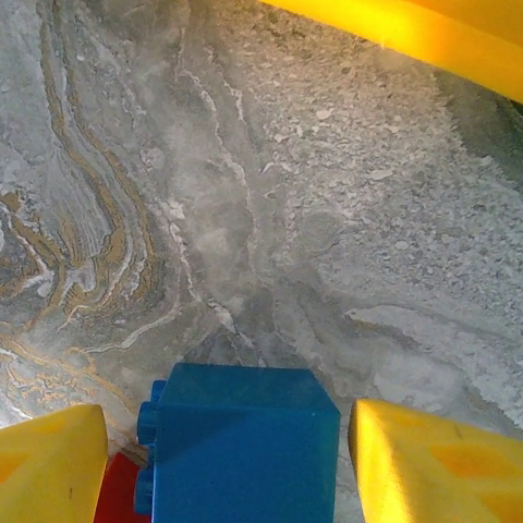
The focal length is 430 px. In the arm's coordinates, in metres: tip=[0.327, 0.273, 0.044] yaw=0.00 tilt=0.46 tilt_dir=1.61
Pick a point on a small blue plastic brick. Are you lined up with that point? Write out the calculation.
Small blue plastic brick: at (239, 458)
Spot straight below the gripper: (228, 423)
Error right in the image ~ 0.002 m
Error up in the image ~ -0.006 m
Image right, in the arm's axes = (cos(yaw), sin(yaw)) = (cos(0.00), sin(0.00)) = (1.000, 0.000)
Image up, in the arm's axes = (-sin(yaw), cos(yaw)) = (0.000, 1.000)
Move = error right * image right + error up * image up = 0.002 * (1.000, 0.000) + (-0.006) * (0.000, 1.000) = (0.002, -0.006) m
New position = tip + move = (0.327, 0.273) + (0.002, -0.006) = (0.329, 0.267) m
Length of the move = sqrt(0.002**2 + (-0.006)**2) = 0.006 m
Lined up (within 0.02 m)? 0.006 < 0.02, so yes
